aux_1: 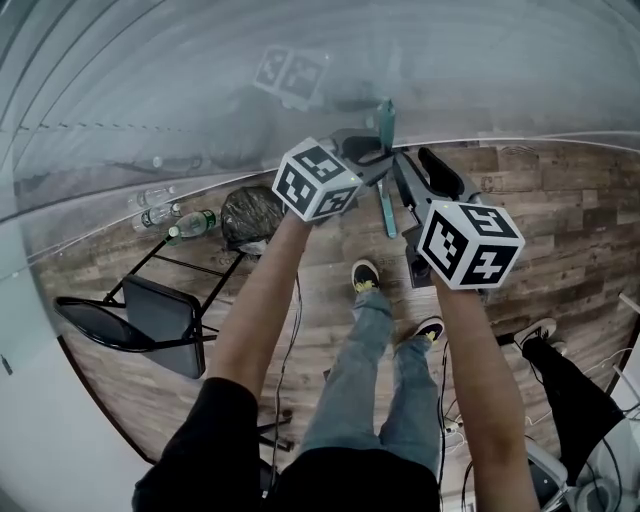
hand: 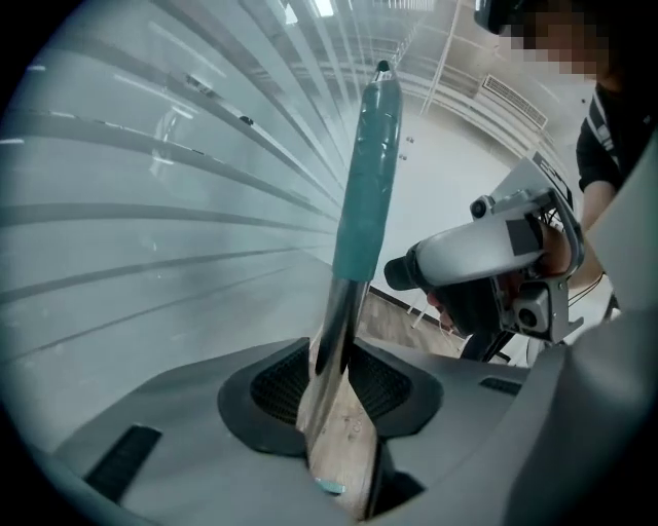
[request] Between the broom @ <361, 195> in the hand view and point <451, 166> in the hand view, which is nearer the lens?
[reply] the broom @ <361, 195> in the hand view
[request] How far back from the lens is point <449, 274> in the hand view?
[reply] 0.06 metres
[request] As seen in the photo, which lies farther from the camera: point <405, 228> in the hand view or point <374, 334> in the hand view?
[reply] point <405, 228> in the hand view
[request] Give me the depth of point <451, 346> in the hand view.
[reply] 1.48 metres
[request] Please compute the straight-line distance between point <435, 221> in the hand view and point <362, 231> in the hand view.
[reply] 2.16 metres
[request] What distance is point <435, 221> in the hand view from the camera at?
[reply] 1.71 metres
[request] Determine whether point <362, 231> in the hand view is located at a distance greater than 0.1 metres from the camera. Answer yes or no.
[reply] no
